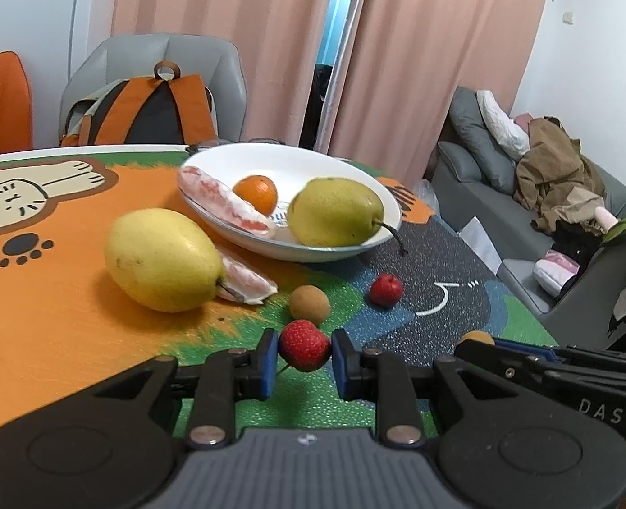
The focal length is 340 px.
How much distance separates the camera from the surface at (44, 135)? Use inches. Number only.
29.0

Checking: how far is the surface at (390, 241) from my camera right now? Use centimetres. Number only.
33.5

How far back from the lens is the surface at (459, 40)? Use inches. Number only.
59.1

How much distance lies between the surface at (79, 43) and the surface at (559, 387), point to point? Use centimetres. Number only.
117.3

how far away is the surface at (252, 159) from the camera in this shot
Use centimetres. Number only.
35.6

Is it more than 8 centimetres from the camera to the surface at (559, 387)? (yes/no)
Yes

